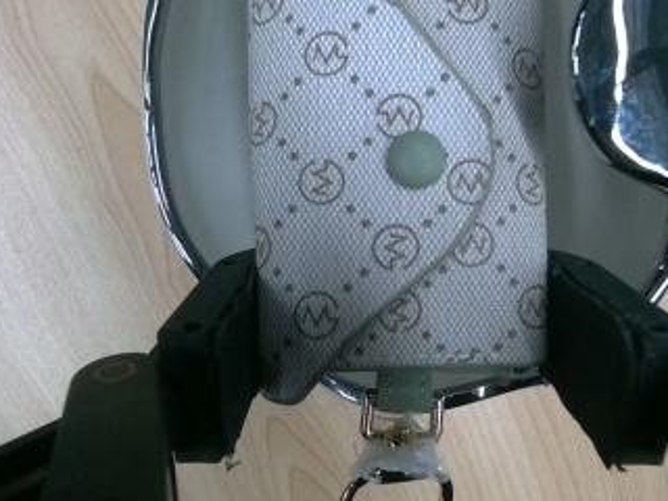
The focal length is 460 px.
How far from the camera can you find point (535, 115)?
0.251 ft

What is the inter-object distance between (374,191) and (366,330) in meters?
0.024

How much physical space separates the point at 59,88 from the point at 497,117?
0.163 m

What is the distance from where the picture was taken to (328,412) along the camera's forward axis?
0.677 ft

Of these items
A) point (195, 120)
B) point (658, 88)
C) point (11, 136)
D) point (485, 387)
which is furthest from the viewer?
point (11, 136)

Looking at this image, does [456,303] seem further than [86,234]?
No

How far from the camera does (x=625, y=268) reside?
97mm

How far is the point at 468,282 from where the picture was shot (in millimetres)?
78

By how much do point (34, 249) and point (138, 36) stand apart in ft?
0.294

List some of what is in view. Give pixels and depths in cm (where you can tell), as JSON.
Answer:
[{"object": "round green snap", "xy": [416, 159], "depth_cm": 7.5}, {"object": "metal clasp", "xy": [401, 418]}, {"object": "grey fabric pouch", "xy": [395, 199], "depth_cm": 7.6}]

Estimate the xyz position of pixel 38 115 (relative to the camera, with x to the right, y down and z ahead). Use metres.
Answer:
(-0.107, -0.049, 0.171)

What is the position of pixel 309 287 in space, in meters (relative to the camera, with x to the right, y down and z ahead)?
(-0.004, 0.006, 0.079)

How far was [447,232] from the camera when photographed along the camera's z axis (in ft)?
0.250

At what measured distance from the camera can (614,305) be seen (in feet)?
0.224

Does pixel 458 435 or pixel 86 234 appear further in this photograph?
pixel 458 435

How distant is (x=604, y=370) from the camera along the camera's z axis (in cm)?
6.9

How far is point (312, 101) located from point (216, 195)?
0.055 m

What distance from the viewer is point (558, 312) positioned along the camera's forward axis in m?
0.080
